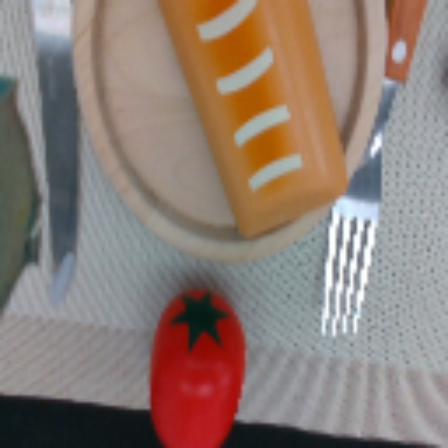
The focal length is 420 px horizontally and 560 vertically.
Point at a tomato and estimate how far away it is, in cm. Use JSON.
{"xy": [197, 358], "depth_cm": 20.1}
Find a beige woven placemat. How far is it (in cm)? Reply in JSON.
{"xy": [390, 379], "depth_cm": 24.8}
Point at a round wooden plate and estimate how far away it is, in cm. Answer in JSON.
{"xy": [145, 131], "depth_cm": 19.1}
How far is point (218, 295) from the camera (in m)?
0.219
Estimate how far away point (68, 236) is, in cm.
21.2
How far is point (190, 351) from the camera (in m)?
0.202
